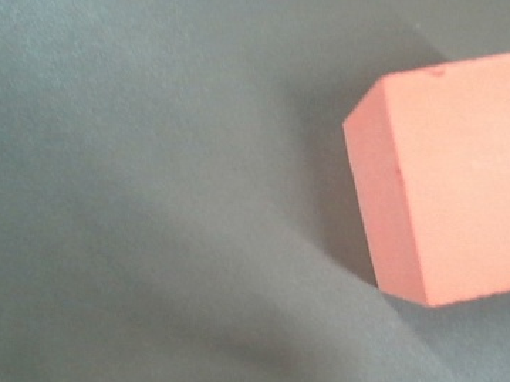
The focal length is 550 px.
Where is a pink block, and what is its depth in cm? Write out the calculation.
Position in the image: (483, 156)
Edge pixels: (463, 61), (508, 290)
Size in the image = √((508 - 463)² + (290 - 61)²) = 233 px
Real size ≈ 6.1 cm
Distance from the camera = focal length × real size / size in the image = 550 × 6.1 / 233 = 14.4 cm
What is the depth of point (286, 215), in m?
0.20
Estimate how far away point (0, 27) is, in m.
0.19
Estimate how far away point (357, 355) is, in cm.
20.2
